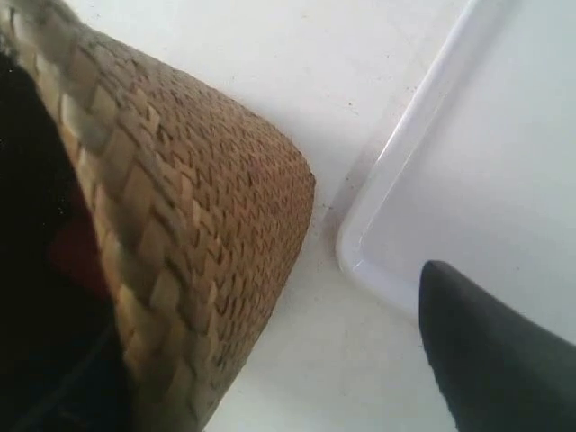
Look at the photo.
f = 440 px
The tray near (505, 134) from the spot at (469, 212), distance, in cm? ~5.5cm
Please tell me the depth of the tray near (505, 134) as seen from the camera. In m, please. It's about 0.289m away.
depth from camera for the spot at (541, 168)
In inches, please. The spot at (541, 168) sits about 11.2in away.
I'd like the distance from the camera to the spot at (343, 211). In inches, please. 12.4in or so.
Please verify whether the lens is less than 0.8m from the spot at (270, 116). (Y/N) Y.
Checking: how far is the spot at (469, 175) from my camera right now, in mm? That's 295mm.
